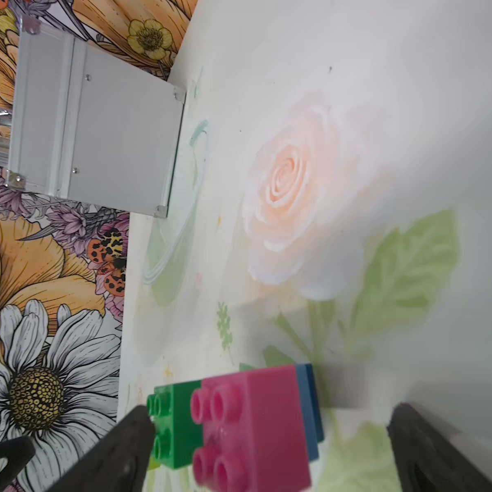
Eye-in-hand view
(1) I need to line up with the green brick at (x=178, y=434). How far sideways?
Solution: 4.2 cm to the left
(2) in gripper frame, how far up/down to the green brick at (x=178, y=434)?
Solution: 3.4 cm down
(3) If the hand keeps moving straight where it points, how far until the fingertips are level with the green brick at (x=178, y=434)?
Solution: Around 1.4 cm
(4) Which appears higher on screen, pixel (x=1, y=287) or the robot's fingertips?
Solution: Pixel (x=1, y=287)
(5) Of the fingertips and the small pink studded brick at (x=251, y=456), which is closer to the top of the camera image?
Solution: The fingertips
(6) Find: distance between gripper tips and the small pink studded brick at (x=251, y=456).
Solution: Around 1.3 cm
